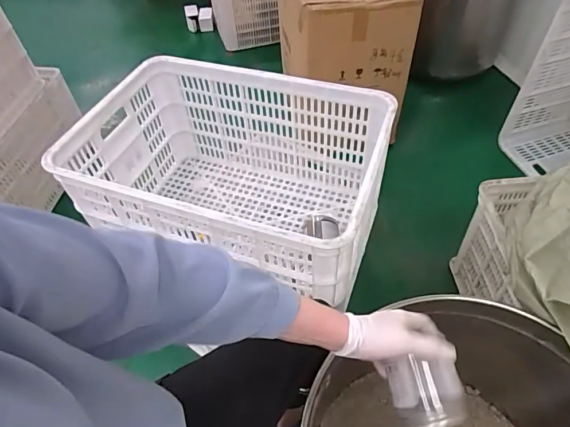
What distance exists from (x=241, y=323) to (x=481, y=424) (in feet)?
2.18

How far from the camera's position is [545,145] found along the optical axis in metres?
1.50

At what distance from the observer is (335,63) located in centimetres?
135.1

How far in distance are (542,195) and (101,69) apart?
202.1cm

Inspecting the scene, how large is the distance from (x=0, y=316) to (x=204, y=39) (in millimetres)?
2187

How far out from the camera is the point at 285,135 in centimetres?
103.2

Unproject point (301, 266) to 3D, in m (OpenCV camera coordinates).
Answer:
(0.028, 0.090, 0.695)

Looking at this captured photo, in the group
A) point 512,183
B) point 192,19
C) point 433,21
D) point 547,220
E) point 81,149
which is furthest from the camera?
point 192,19

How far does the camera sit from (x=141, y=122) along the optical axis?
0.99 m

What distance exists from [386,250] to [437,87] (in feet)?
2.47

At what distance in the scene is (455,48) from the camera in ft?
5.45

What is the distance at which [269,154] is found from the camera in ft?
3.59

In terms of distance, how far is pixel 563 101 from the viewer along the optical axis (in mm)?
1442

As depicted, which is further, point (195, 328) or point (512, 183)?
point (512, 183)

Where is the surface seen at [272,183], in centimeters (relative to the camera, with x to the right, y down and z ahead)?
(-3.6, -8.4, 112.6)

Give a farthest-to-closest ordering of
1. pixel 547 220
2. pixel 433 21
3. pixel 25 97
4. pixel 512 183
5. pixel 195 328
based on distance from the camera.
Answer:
pixel 433 21 > pixel 25 97 > pixel 512 183 > pixel 547 220 > pixel 195 328

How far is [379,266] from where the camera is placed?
154.8 cm

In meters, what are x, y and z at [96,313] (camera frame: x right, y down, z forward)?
(-0.163, 0.087, 0.354)

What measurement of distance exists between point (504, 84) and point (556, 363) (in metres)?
1.28

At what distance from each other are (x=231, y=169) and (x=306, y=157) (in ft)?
0.74

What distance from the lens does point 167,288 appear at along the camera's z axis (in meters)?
0.42

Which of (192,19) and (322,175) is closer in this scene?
(322,175)

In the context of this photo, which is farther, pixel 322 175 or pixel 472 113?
pixel 472 113
